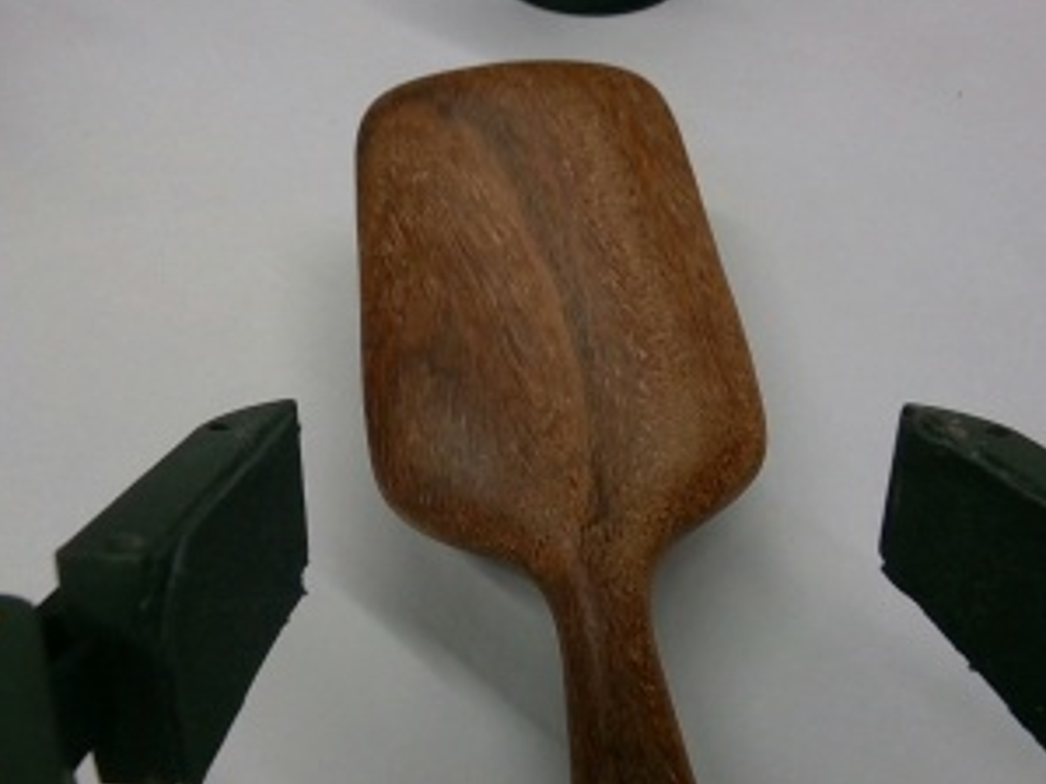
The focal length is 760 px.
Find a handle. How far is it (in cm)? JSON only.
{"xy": [627, 757], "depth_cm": 12.1}
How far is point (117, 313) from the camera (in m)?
0.216
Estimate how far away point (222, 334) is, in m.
0.211
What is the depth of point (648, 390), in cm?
14.8
